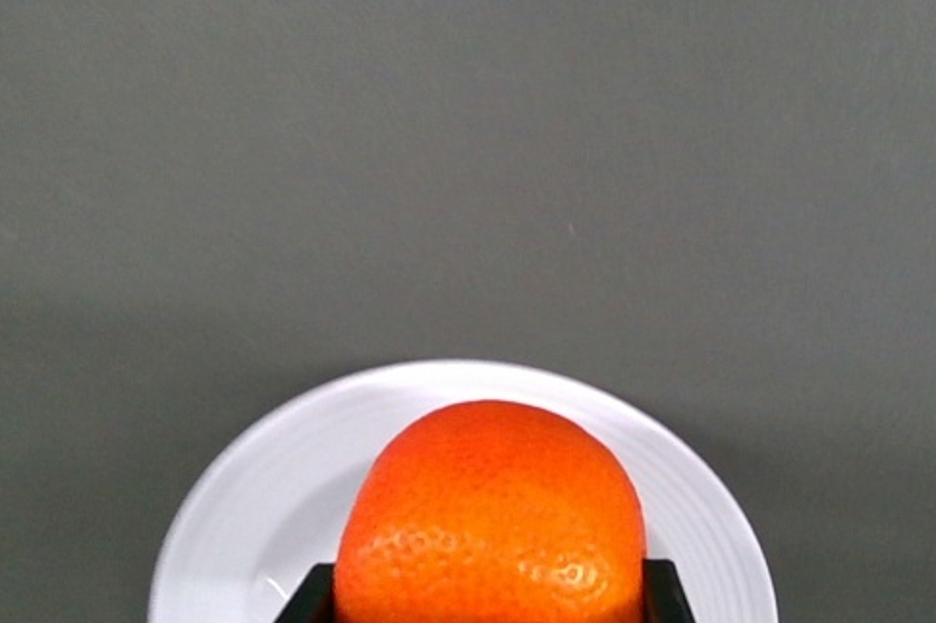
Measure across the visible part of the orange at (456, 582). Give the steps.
Real size: about 5.6 cm
Edges: (336, 581), (641, 586)
Apparent size = sqrt((641 - 336)^2 + (586 - 581)^2) = 305 px
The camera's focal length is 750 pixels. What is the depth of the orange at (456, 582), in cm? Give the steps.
Distance = focal length * real size / apparent size = 750 * 5.6 / 305 = 13.8 cm
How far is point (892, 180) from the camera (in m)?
0.261
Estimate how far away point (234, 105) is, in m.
0.255
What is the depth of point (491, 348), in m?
0.274
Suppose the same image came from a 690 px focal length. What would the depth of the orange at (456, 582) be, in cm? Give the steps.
Distance = focal length * real size / apparent size = 690 * 5.6 / 305 = 12.7 cm
